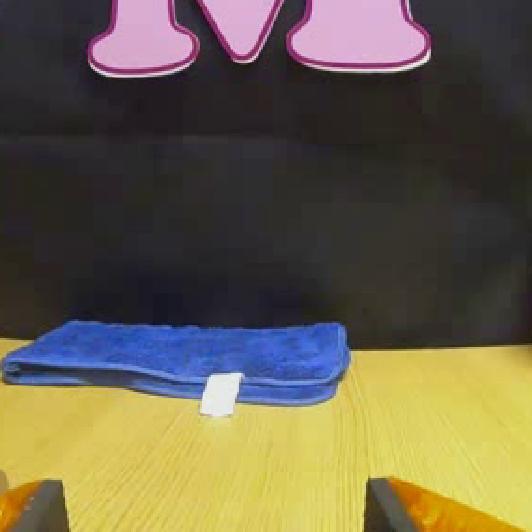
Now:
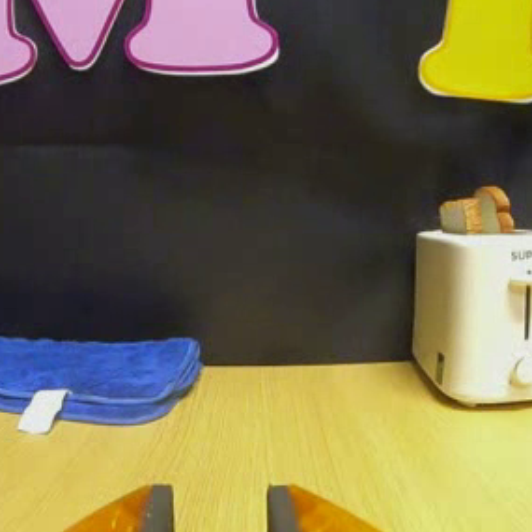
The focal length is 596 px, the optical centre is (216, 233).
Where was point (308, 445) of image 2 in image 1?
[481, 421]
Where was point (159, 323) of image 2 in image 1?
[298, 310]
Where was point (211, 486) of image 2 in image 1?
[415, 460]
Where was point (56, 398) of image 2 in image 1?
[232, 382]
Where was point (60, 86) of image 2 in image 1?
[218, 79]
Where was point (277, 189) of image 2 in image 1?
[425, 182]
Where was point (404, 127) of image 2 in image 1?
out of view
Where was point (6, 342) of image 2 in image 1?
[151, 329]
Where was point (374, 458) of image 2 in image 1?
out of view
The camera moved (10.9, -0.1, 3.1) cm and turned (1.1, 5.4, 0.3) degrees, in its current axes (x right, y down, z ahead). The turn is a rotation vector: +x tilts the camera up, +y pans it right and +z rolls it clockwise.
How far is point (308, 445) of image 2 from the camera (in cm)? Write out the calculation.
Match in image 1: (481, 421)
Lens distortion: too large to triangulate
Estimated depth ≈ 43.1 cm
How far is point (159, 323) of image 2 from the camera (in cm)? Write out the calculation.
Match in image 1: (298, 310)
Lens distortion: too large to triangulate
Estimated depth ≈ 67.6 cm
